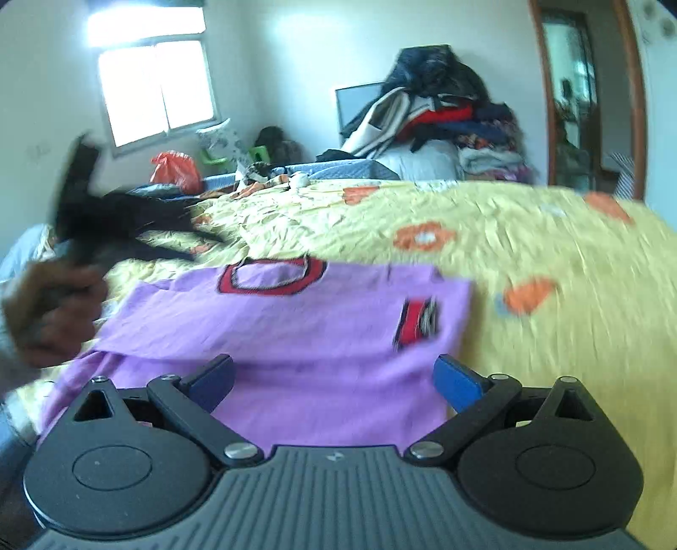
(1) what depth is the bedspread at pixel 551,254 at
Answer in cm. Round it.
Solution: 35 cm
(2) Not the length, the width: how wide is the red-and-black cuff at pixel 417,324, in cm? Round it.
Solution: 4 cm
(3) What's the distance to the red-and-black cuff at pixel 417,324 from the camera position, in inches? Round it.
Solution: 11 in
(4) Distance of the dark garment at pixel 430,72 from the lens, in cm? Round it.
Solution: 161 cm
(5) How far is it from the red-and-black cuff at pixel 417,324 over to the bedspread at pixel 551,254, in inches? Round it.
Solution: 9 in
